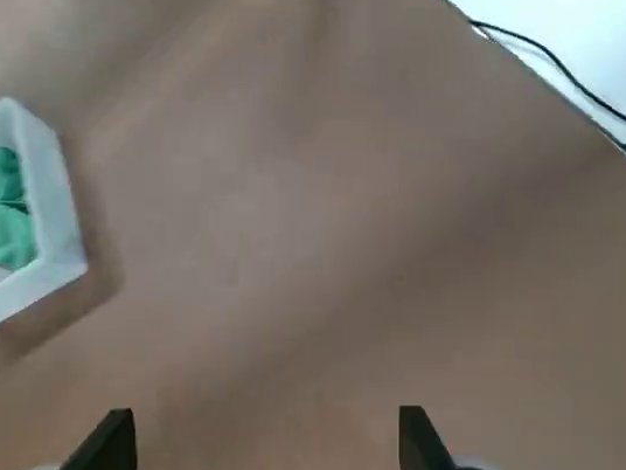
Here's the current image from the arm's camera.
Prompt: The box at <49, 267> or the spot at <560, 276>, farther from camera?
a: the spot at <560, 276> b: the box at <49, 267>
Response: b

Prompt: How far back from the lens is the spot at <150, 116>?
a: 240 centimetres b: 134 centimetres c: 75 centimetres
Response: c

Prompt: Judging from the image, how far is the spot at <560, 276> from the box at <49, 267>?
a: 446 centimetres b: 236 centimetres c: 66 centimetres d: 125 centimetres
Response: c

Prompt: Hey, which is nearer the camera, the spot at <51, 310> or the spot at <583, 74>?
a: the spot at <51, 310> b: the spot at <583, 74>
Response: b

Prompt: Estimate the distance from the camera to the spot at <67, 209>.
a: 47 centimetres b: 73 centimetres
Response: b

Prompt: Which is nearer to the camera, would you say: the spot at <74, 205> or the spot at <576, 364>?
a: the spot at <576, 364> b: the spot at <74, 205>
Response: a

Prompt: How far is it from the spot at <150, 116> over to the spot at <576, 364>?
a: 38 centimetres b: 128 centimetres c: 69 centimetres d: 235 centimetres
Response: c

